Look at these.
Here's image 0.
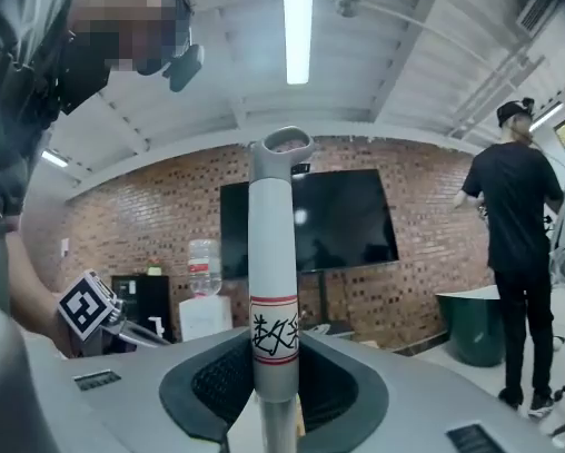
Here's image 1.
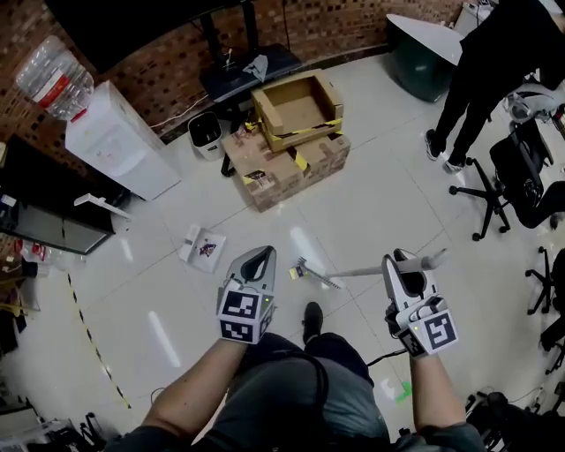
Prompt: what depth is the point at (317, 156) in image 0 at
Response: 1.81m.

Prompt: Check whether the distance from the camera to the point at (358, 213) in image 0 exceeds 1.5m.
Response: No.

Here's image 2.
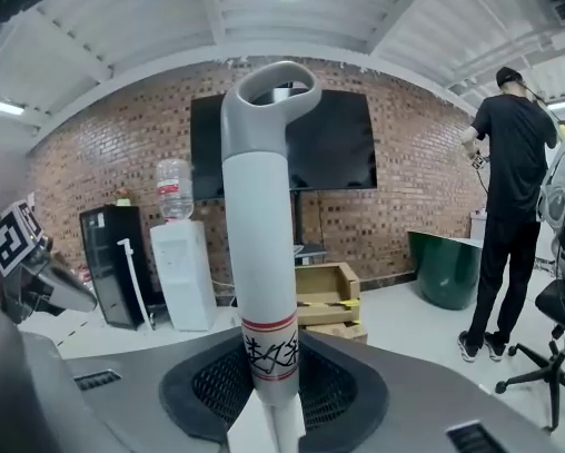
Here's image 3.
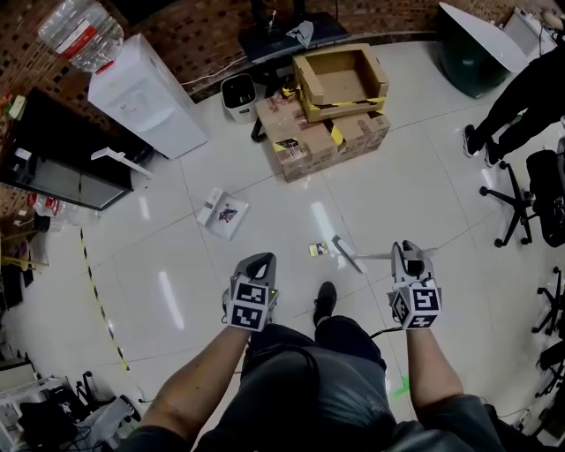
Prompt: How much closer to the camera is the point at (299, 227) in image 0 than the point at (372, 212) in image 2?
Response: 0.44m.

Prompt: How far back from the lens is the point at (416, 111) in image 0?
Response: 1.86m.

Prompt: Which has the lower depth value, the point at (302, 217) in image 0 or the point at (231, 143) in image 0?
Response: The point at (302, 217) in image 0.

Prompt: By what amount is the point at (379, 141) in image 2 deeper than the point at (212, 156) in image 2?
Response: 0.51m.

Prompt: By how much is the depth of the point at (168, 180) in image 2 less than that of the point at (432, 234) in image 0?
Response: 0.50m.

